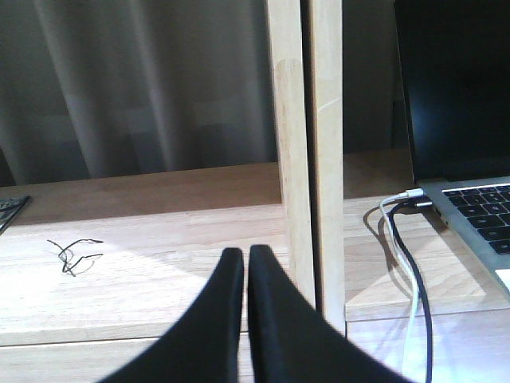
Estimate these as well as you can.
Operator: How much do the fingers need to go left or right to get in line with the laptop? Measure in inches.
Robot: My estimate is 10in right.
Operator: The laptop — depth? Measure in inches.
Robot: The depth is 18in.
